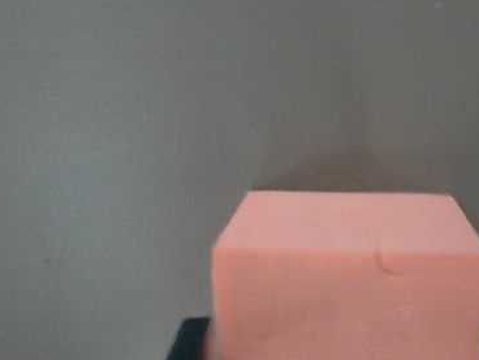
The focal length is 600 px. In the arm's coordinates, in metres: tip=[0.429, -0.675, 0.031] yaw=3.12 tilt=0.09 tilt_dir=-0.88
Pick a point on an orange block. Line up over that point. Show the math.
Orange block: pixel (352, 320)
Where the gripper would land: (347, 342)
Offset right in the image ≈ 0.001 m
Offset up in the image ≈ 0.017 m
Image right, in the arm's axes = (cos(yaw), sin(yaw)) = (cos(3.12), sin(3.12)) = (-1.000, 0.022)
Image up, in the arm's axes = (-sin(yaw), cos(yaw)) = (-0.022, -1.000)
Move = offset right * image right + offset up * image up = 0.001 * (-1.000, 0.022) + 0.017 * (-0.022, -1.000) = (-0.001, -0.017) m
New position = tip + move = (0.429, -0.675) + (-0.001, -0.017) = (0.428, -0.692) m
Length of the move = sqrt((-0.001)^2 + (-0.017)^2) = 0.017 m
Lined up before the move (within 0.02 m)? 0.017 < 0.02, so yes
